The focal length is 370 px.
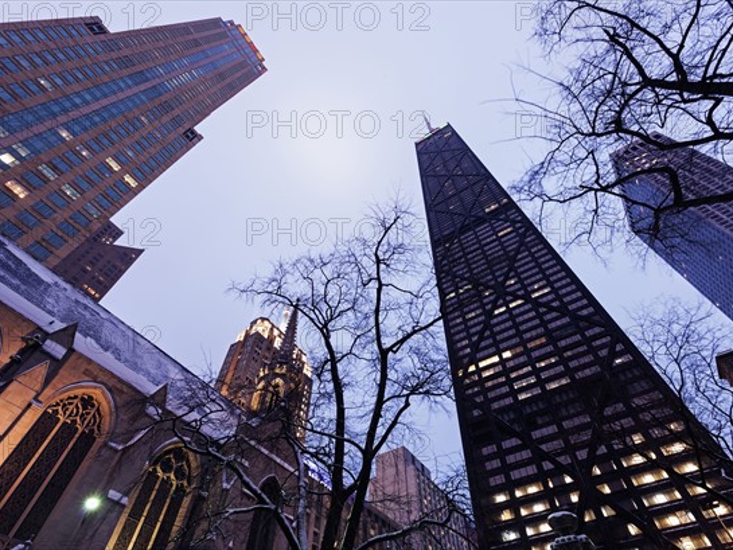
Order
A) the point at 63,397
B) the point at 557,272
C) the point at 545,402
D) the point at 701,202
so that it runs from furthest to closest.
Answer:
the point at 557,272 → the point at 545,402 → the point at 63,397 → the point at 701,202

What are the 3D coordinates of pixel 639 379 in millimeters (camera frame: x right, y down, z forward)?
(41857, 16076, 55849)

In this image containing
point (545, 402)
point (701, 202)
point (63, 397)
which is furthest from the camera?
point (545, 402)

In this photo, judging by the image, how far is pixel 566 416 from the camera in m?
58.5

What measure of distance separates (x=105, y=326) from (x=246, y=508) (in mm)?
19234

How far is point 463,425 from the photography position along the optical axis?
66.4 meters

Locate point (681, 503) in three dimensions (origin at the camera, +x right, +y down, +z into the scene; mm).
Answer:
(39955, 28987, 46084)

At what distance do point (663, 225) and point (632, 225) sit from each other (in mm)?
745

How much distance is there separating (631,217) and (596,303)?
6740 cm

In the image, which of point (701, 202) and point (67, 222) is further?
point (67, 222)

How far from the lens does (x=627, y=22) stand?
6597 mm

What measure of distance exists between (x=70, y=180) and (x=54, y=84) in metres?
14.8

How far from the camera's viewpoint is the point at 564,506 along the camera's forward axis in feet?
165

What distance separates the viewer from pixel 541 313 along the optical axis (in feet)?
228

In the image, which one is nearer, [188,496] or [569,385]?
[188,496]

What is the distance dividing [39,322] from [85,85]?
207 feet

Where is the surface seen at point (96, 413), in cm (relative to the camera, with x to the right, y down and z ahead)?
(-1274, 657, 1815)

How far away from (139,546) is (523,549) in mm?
53550

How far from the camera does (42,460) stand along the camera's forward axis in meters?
15.9

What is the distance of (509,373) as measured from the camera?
66542 millimetres

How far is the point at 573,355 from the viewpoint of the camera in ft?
203

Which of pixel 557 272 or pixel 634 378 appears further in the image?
pixel 557 272

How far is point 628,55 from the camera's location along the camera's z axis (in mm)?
6191
